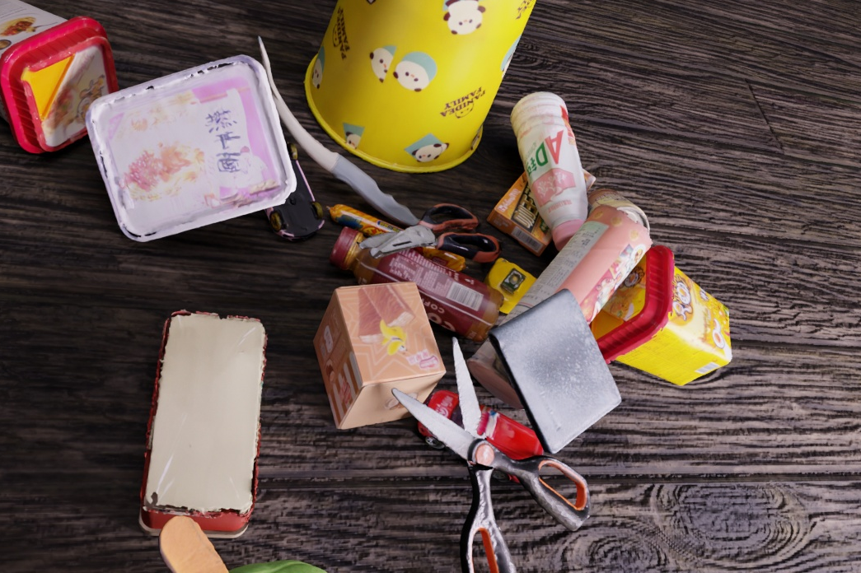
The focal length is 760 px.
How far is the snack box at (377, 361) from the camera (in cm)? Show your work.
Edges: (359, 285), (396, 420)
True span across the line of sight ≈ 12.5 cm
Span in the image = sqrt((396 - 359)^2 + (420 - 285)^2) = 140 px
Depth = focal length * true span / span in the image = 760 * 12.5 / 140 = 67.9 cm
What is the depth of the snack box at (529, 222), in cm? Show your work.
Edges: (587, 170), (528, 250)
True span across the line of sight ≈ 11.9 cm
Span in the image = sqrt((587 - 528)^2 + (250 - 170)^2) = 99 px
Depth = focal length * true span / span in the image = 760 * 11.9 / 99 = 91.4 cm
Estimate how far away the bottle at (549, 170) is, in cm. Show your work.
Edges: (532, 93), (572, 235)
True span across the line of sight ≈ 17.1 cm
Span in the image = sqrt((572 - 532)^2 + (235 - 93)^2) = 148 px
Depth = focal length * true span / span in the image = 760 * 17.1 / 148 = 87.8 cm
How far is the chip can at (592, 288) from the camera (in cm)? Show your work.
Edges: (637, 207), (488, 392)
True span across the line of sight ≈ 23.3 cm
Span in the image = sqrt((637 - 488)^2 + (392 - 207)^2) = 238 px
Depth = focal length * true span / span in the image = 760 * 23.3 / 238 = 74.4 cm
